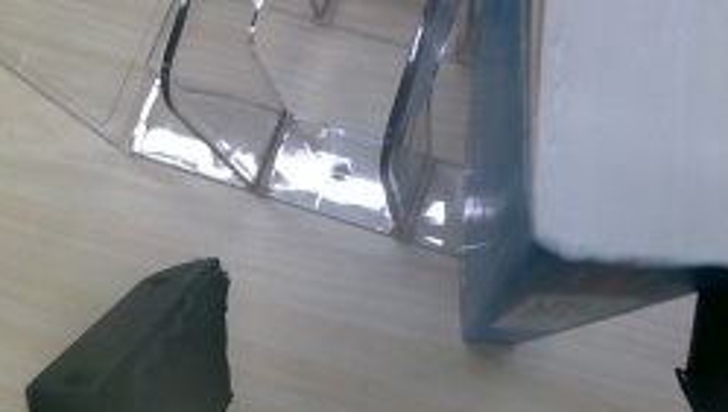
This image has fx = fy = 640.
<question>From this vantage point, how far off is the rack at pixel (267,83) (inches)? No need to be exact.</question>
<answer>The rack at pixel (267,83) sits about 12in away.</answer>
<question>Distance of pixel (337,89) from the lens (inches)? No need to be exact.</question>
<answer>It's about 14in away.</answer>
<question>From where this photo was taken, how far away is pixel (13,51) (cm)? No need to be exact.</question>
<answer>26cm or so.</answer>
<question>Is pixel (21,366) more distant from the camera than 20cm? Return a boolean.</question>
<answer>True</answer>
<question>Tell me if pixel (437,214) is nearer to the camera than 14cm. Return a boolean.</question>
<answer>False</answer>
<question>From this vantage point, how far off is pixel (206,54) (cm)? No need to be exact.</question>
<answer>24cm.</answer>
